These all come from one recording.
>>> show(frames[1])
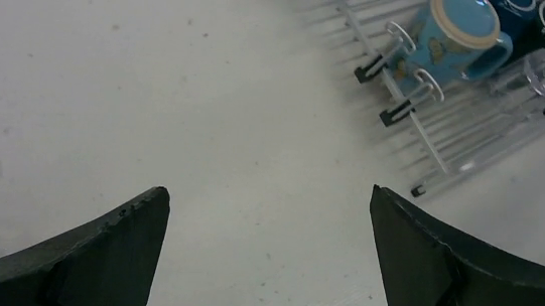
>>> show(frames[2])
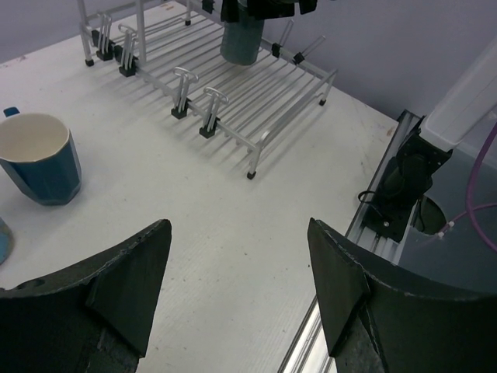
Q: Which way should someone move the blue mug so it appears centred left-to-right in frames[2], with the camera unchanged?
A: right
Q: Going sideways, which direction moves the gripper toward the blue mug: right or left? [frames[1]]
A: right
